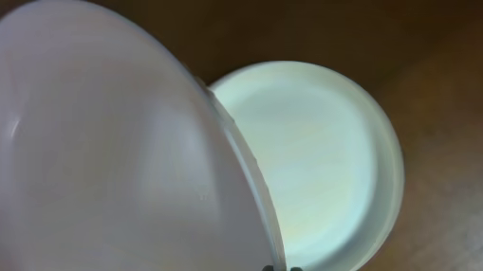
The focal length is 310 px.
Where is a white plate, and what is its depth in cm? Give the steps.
Position in the image: (313, 123)
Opposite edges: (282, 62), (367, 260)
Size in pixels = sqrt((367 - 282)^2 + (260 - 62)^2) = 215 px
Real size: about 18.4 cm
Distance from the camera = focal length * real size / size in pixels = 310 * 18.4 / 215 = 26.5 cm
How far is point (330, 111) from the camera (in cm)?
26.8
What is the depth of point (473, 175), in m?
0.250
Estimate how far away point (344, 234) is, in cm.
26.3
